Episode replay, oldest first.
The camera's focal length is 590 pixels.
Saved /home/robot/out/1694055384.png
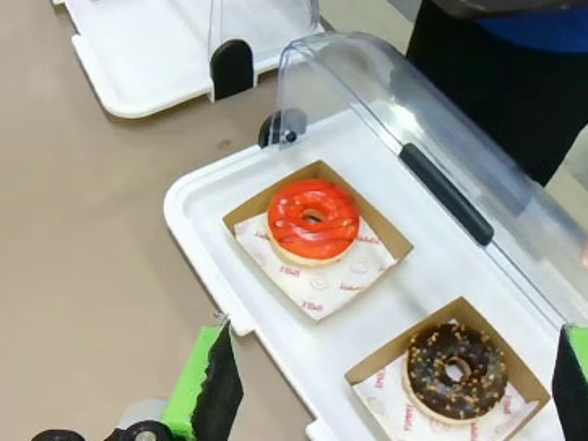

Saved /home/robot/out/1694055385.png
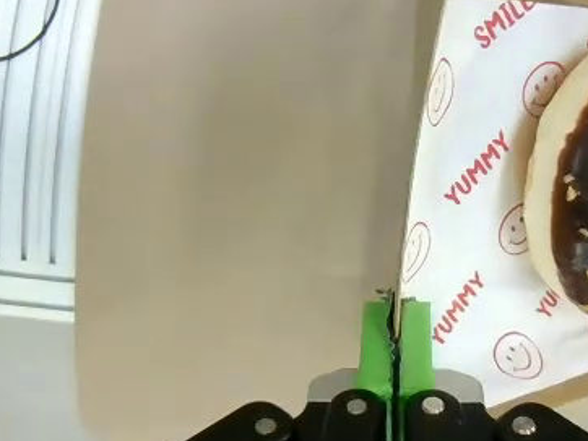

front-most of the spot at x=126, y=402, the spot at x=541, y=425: The spot at x=541, y=425.
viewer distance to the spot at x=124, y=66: 0.39 m.
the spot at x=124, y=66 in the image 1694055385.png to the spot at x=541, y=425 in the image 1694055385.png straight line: 0.37 m.
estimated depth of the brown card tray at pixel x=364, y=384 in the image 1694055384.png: 0.50 m.
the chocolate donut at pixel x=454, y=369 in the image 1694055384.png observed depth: 0.49 m.
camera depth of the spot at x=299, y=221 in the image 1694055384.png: 0.57 m.
